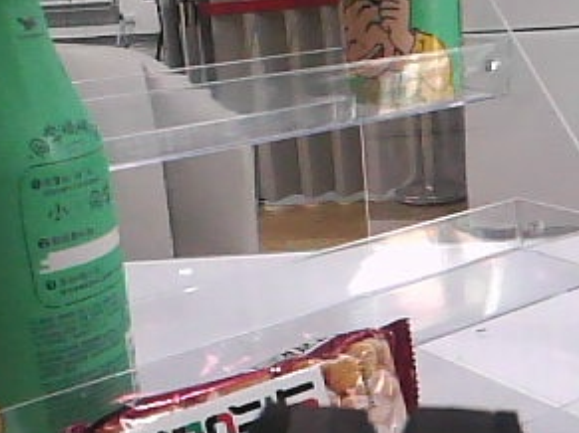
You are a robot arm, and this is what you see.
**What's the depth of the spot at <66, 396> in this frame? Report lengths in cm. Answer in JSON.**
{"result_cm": 36.3}

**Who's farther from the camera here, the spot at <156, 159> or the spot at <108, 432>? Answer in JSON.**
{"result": "spot at <156, 159>"}

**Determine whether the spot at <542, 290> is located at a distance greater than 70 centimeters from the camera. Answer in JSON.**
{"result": false}

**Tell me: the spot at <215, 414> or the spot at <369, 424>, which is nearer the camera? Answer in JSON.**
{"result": "spot at <369, 424>"}

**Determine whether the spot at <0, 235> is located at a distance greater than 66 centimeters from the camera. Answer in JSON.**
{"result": false}

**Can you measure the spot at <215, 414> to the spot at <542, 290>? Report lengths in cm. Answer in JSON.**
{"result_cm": 21.8}

